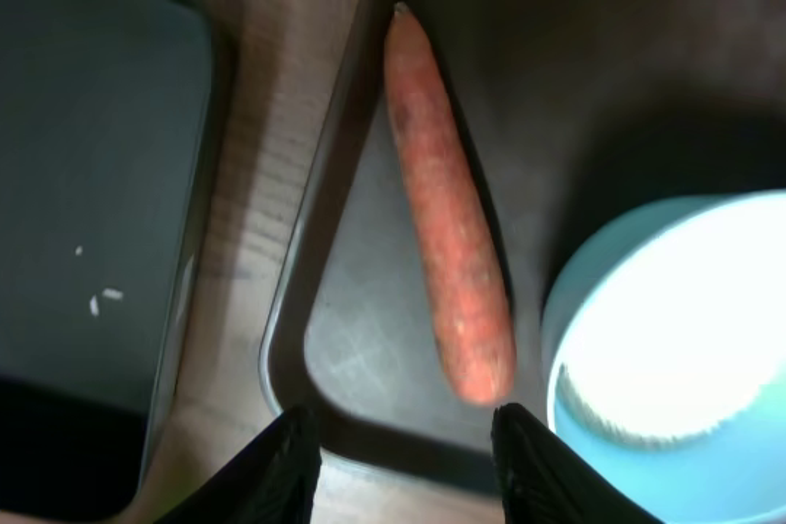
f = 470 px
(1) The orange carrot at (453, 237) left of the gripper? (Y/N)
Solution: N
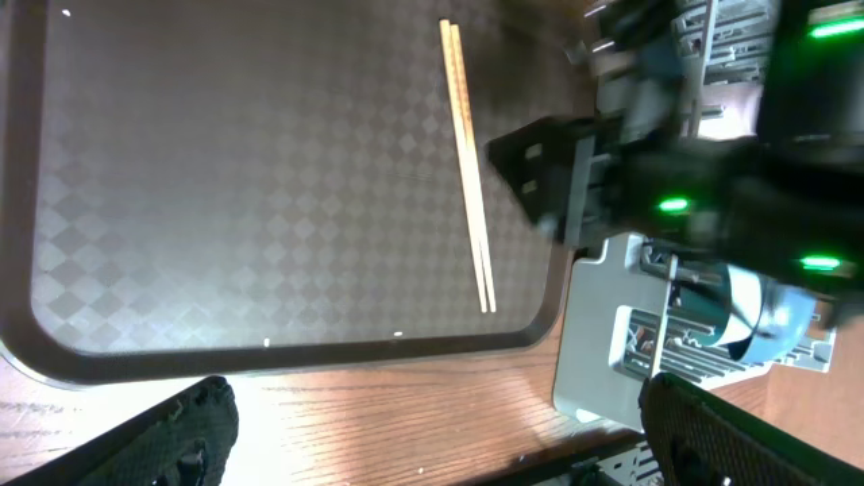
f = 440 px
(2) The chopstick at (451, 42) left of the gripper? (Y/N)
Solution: N
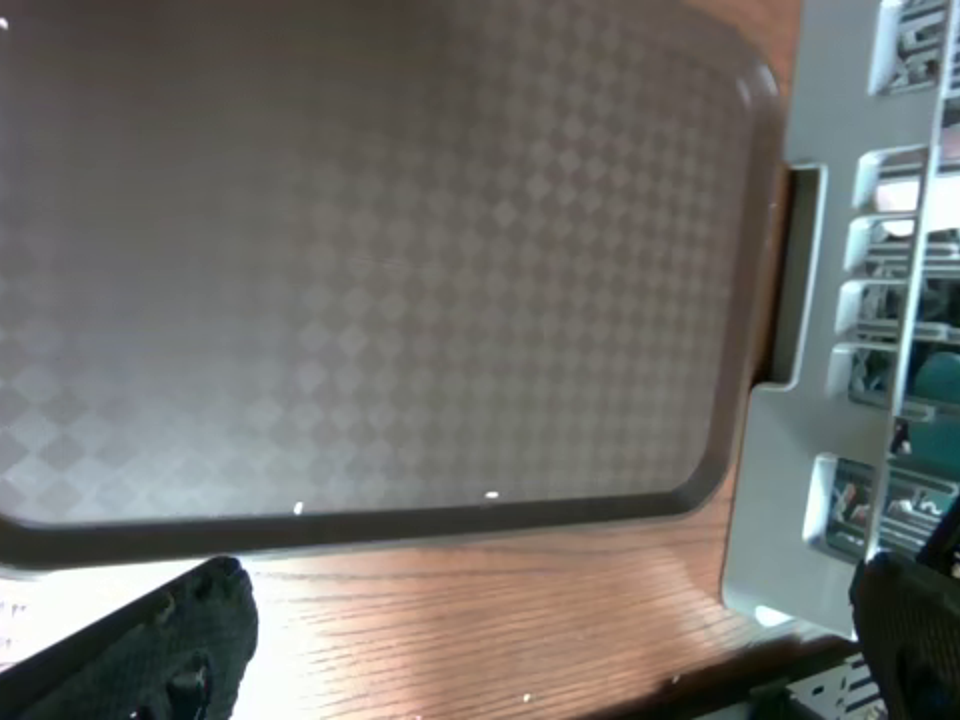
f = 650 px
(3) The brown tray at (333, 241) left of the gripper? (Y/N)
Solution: Y
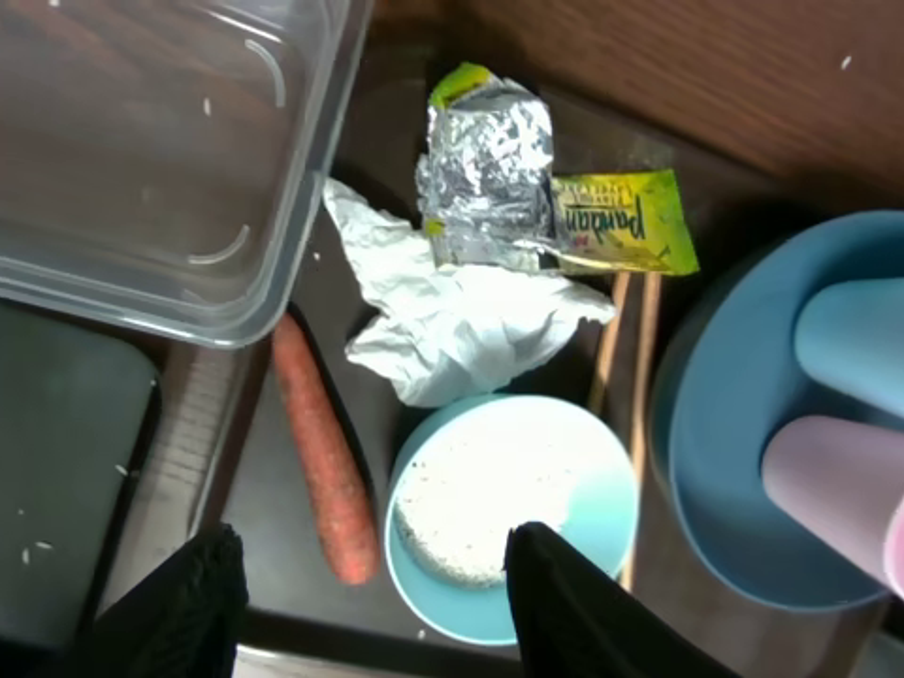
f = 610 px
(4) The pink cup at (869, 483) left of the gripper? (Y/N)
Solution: N
